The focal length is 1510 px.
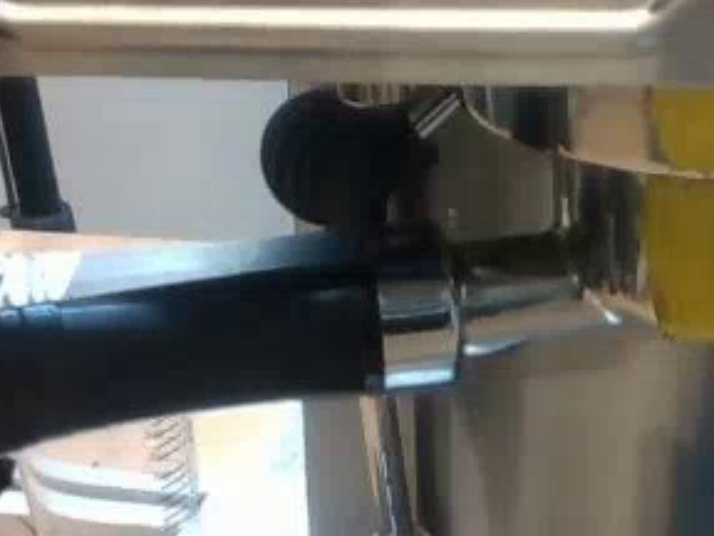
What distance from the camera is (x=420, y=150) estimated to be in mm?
303

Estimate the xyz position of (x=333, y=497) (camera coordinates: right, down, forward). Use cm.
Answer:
(-0.5, 5.2, 34.1)

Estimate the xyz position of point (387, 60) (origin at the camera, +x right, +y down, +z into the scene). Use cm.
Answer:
(0.4, -2.4, 17.6)

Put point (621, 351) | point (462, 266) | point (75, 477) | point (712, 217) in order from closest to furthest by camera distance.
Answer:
point (712, 217)
point (462, 266)
point (621, 351)
point (75, 477)

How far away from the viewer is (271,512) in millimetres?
421

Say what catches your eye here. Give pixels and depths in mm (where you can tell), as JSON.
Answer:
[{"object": "measuring glass", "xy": [112, 490]}, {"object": "steam wand", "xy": [380, 462], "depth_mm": 320}]

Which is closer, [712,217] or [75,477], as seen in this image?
[712,217]

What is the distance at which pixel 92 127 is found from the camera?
125.8 cm

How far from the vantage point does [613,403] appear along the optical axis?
1.009 ft

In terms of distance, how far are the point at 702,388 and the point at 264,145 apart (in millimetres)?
100

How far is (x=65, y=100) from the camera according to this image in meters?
1.255

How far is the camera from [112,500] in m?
0.410

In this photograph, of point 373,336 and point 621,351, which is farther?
point 621,351

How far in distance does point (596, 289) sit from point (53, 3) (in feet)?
0.316

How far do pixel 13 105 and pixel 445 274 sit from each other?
75.6 centimetres

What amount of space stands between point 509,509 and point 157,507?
12.5cm

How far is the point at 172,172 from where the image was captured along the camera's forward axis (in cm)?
126.6

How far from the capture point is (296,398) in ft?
0.763
